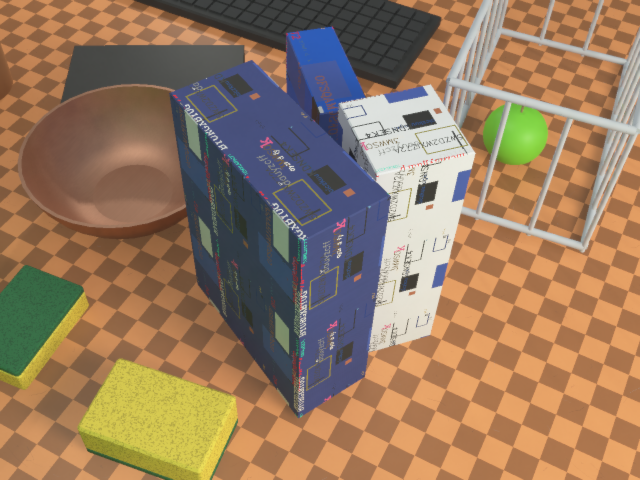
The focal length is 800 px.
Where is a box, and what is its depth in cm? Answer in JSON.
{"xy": [280, 231], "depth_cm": 45.7}
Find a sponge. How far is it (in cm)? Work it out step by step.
Pixel: (159, 423)
Edge pixels: (92, 402), (226, 446)
Span in the image = sqrt((226 - 92)^2 + (446 - 402)^2) = 141 px
Physical span: about 9.9 cm
Depth = focal length * physical span / span in the image = 800 * 9.9 / 141 = 56.2 cm
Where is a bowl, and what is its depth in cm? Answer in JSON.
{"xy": [107, 163], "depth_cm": 75.4}
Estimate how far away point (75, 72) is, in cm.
80.6
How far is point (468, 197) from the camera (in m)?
0.748
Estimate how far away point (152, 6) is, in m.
0.921
